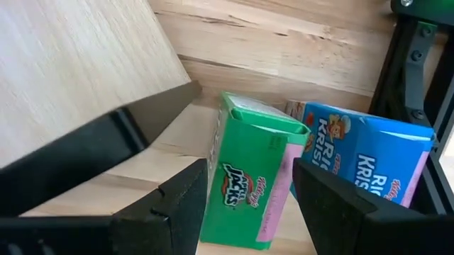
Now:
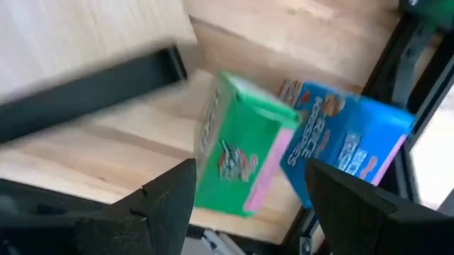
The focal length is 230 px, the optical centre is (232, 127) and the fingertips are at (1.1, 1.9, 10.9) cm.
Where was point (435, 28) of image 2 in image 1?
[436, 26]
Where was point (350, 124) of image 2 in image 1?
[360, 146]
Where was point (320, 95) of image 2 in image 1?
[324, 117]
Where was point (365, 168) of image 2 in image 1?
[388, 194]
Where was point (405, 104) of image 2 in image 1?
[421, 110]
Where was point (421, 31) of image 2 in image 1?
[422, 31]
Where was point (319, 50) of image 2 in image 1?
[318, 67]
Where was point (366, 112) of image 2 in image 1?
[375, 132]
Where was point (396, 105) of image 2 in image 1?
[411, 113]
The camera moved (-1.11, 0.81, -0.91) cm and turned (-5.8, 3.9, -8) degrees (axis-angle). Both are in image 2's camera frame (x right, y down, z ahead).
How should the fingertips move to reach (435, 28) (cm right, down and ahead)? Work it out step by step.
Same point in image 1: (436, 26)
Lens distortion: small
With the camera's turn undone = (436, 26) rotated by (5.8, -3.9, 8) degrees = (431, 32)
Parallax in x = 431 - 435 = -4 px, too small to triangulate
Depth by eye ~ 21.3 cm
Right of the camera ~ 19.0 cm
Down from the camera ~ -9.3 cm
Offset = (right, down, depth) - fingertips = (19.0, -9.3, 21.3) - (1.1, 1.9, 10.9) = (17.9, -11.2, 10.4) cm
Between the fingers? no
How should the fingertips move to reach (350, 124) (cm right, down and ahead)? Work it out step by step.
Same point in image 1: (360, 146)
Lens distortion: small, but the shift is too small to rely on once the turn is undone
Depth by eye ~ 12.9 cm
Right of the camera = (x - centre x) * depth / focal length = (350 - 232) * 12.9 / 230 = 6.6 cm
Down from the camera = (y - centre y) * depth / focal length = (124 - 127) * 12.9 / 230 = -0.2 cm
Offset = (right, down, depth) - fingertips = (6.6, -0.2, 12.9) - (1.1, 1.9, 10.9) = (5.5, -2.1, 2.0) cm
Between the fingers? no
